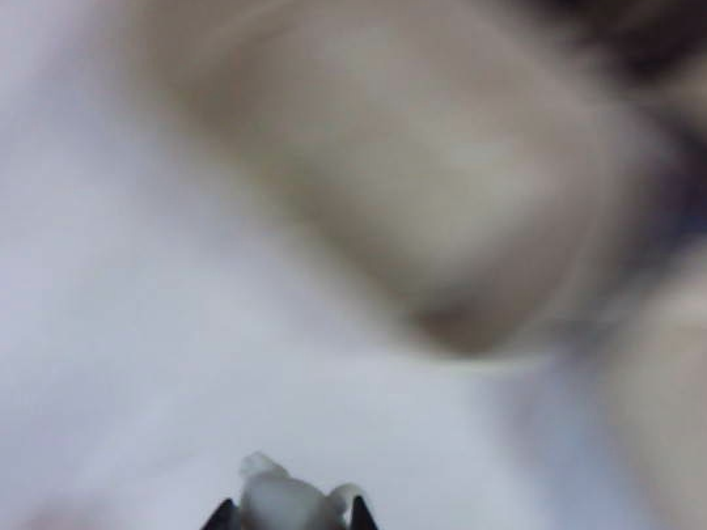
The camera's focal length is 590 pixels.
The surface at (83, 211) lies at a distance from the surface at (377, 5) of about 5 inches.
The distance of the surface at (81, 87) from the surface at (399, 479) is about 8 inches.
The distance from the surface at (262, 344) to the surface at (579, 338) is 5 inches.
